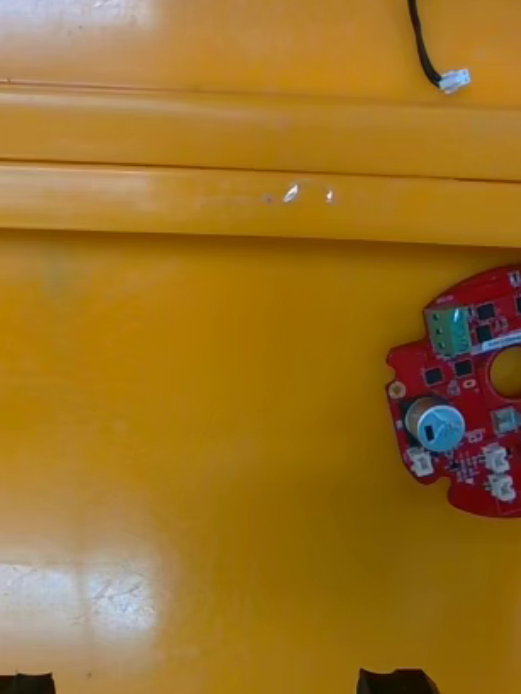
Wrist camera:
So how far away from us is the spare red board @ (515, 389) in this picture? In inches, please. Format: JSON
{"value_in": 9.7}
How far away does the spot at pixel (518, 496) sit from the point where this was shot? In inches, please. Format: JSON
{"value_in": 9.7}
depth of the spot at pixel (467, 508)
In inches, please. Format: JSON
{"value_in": 9.7}
